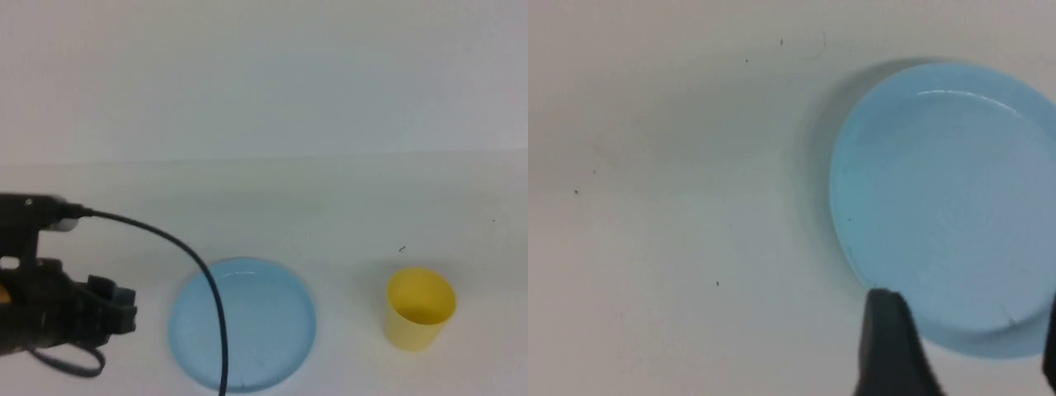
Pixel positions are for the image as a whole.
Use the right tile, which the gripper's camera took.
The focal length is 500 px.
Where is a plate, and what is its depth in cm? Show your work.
Location: (950, 190)
Edges: (942, 63), (942, 345)
Apparent size = 345 - 63 = 282 px
Actual size: about 18.2 cm
Distance = focal length * actual size / apparent size = 500 * 18.2 / 282 = 32.3 cm
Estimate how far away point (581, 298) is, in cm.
25.9
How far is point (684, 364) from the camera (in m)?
0.254
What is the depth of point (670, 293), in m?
0.266
